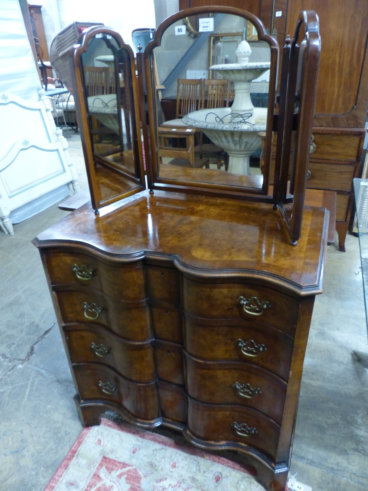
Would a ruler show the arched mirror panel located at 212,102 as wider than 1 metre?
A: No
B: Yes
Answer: A
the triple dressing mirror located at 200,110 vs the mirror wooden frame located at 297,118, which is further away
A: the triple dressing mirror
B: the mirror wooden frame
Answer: A
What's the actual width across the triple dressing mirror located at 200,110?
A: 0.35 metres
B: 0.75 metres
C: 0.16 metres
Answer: B
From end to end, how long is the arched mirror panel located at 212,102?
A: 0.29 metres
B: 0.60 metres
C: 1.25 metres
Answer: B
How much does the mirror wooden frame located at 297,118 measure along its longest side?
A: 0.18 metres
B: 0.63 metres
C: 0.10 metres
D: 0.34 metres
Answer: B
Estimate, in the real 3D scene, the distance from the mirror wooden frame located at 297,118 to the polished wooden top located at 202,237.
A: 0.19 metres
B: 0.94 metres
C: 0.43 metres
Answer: C
